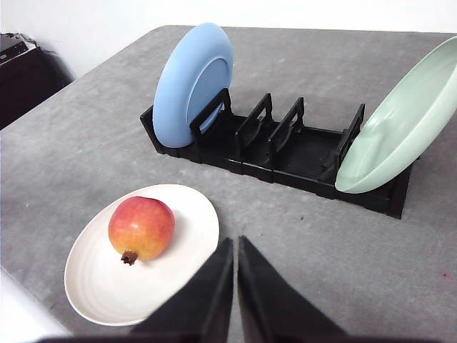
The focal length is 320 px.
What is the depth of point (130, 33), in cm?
117.6
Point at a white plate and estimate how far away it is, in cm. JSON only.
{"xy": [193, 229], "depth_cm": 43.8}
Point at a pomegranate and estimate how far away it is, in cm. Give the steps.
Position in the image: (142, 227)
Endpoints: (114, 247), (169, 208)
Size in the image = √((169 - 114)² + (247 - 208)²) = 67 px
Real size ≈ 8.0 cm
Depth = focal length · real size / size in the image = 320 · 8.0 / 67 = 38.2 cm
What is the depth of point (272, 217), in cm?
42.5
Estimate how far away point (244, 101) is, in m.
0.636
